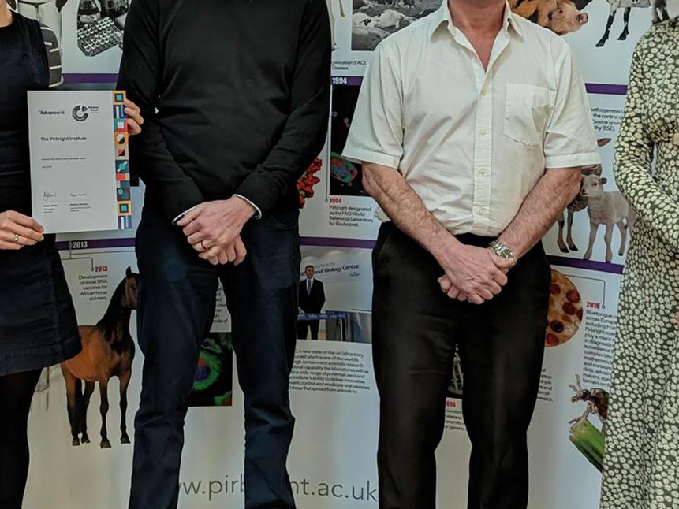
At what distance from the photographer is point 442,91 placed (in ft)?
9.46

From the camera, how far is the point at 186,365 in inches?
123

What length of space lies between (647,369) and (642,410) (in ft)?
0.36

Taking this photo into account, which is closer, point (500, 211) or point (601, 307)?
point (500, 211)

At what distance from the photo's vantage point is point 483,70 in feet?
9.47

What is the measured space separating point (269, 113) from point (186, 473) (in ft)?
4.82

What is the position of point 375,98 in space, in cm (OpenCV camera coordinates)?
(10, -44, 297)

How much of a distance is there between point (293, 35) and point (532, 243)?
91 centimetres

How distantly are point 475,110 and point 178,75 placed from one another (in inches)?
33.4

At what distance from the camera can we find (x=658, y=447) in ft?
8.79

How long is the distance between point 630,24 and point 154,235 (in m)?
1.62

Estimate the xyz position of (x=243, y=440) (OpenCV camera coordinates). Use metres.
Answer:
(-0.35, 0.67, 3.86)

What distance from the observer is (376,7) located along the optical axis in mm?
3552

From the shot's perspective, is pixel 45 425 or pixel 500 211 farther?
pixel 45 425

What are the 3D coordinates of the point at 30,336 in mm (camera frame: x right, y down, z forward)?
(-820, 219, 2788)

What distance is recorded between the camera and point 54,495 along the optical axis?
3708 millimetres

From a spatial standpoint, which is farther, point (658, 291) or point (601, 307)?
point (601, 307)

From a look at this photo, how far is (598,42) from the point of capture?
341 centimetres

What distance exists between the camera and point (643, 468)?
2.79 meters

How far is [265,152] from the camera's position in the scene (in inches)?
120
